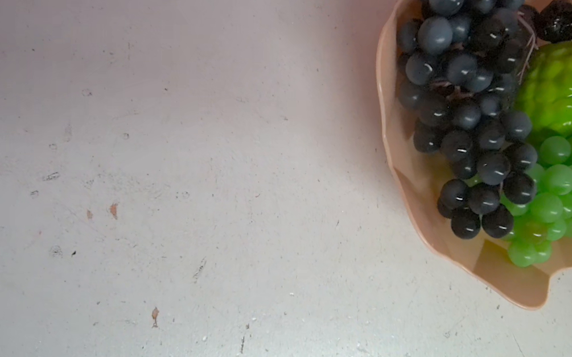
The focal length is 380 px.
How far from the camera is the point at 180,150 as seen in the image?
0.243 m

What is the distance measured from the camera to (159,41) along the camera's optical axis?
24.2 centimetres

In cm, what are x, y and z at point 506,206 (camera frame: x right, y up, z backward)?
(14.4, -1.7, -23.2)

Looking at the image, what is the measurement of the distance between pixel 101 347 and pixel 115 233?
2.41 inches

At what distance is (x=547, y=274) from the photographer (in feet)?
0.837

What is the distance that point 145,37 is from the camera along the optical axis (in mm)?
240

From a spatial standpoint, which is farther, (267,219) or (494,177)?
(267,219)

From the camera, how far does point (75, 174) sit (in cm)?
22.9

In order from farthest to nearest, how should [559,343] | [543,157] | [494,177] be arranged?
[559,343]
[543,157]
[494,177]

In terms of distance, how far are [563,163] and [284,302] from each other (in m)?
0.211

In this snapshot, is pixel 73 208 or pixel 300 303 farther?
pixel 300 303

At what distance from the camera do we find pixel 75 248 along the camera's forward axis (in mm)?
227

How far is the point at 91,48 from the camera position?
0.765 ft

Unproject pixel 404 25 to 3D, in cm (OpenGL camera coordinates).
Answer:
(7.1, 8.3, -22.0)

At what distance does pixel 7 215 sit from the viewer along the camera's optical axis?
0.220 m

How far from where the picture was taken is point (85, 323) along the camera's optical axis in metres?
0.227

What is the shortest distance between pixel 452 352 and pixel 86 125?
0.980ft

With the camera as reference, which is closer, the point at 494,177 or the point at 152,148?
the point at 494,177

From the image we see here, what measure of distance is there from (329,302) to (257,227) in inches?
2.83

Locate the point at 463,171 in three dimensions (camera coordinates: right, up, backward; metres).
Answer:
(0.109, 0.003, -0.222)

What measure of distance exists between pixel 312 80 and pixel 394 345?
19.2cm

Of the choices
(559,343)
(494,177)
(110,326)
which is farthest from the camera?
(559,343)

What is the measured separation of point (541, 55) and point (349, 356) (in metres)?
0.244
